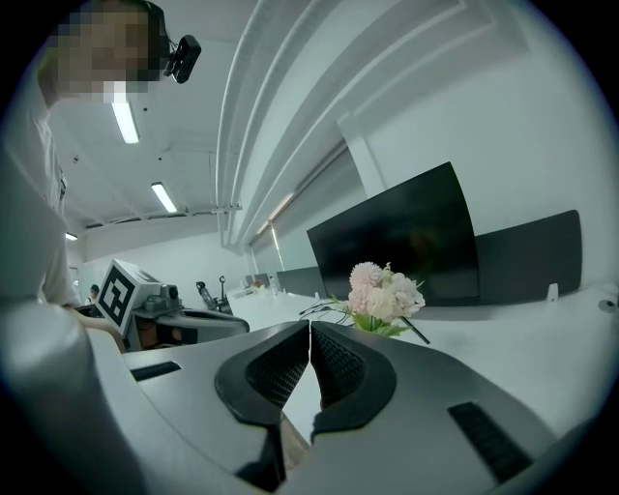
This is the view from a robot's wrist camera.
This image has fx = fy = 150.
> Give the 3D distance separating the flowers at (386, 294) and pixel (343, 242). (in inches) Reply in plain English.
Straight line: 14.5 inches.
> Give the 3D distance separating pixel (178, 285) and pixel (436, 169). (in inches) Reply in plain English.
Straight line: 165.4 inches.
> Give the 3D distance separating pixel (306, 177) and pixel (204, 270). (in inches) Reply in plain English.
Straight line: 127.5 inches.
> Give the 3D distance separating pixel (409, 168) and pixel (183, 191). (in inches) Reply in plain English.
Straight line: 148.6 inches.
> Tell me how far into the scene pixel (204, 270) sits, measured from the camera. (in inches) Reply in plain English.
I'd estimate 118.0 inches.
